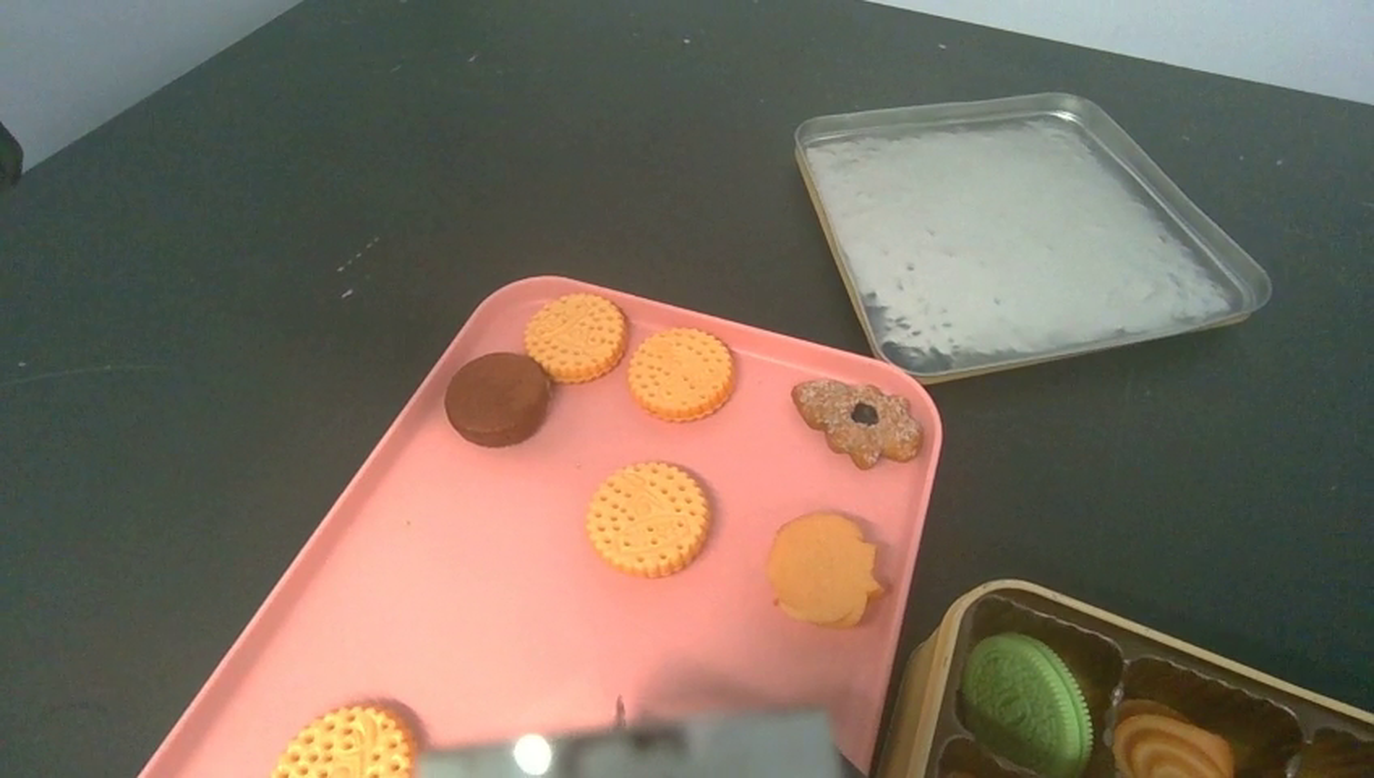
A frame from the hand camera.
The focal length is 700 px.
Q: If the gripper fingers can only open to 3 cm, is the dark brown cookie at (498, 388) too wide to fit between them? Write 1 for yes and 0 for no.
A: 1
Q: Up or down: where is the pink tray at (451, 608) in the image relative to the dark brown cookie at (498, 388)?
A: down
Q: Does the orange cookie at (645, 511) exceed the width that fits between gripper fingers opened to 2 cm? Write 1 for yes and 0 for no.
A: 1
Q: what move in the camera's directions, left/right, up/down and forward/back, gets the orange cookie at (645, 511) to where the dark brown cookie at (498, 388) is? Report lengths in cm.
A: left: 6.5 cm, up: 4.8 cm and forward: 3.0 cm
